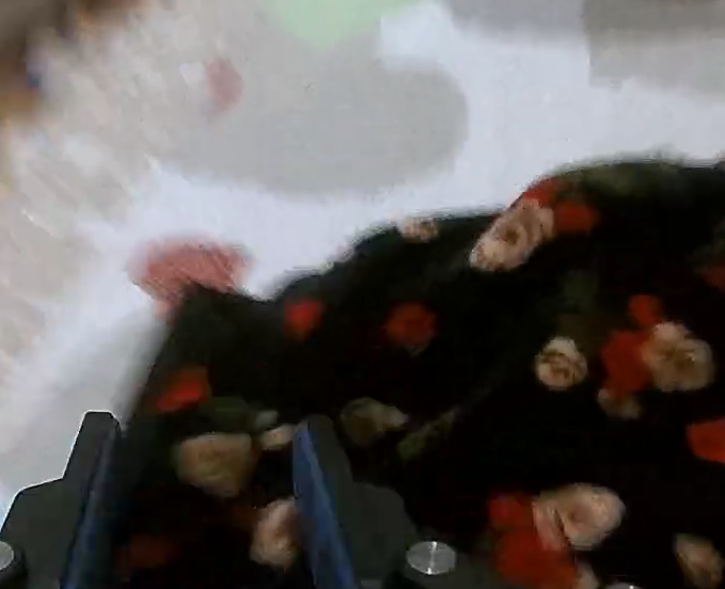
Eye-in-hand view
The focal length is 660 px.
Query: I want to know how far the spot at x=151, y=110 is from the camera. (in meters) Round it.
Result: 0.29 m
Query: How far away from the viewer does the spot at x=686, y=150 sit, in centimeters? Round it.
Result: 25 cm
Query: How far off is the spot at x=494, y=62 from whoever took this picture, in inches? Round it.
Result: 11 in
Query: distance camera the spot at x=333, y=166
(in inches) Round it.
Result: 10 in
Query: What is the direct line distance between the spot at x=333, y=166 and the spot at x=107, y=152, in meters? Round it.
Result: 0.11 m
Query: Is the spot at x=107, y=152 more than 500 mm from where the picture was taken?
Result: No
